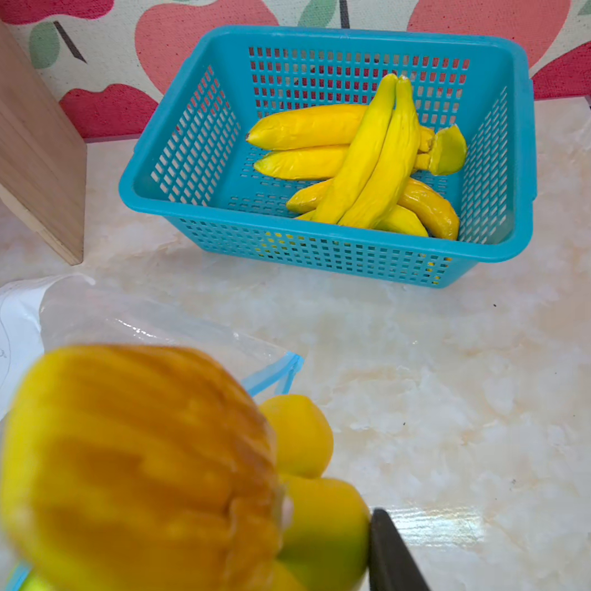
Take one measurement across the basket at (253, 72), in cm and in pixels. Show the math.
Actual size ~ 36.3 cm
Opposite edges: (137, 143), (535, 166)
Apparent size = sqrt((535 - 137)**2 + (166 - 143)**2) = 399 px
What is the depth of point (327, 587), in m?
0.08
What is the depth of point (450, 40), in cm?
39.4
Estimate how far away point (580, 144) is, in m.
0.47
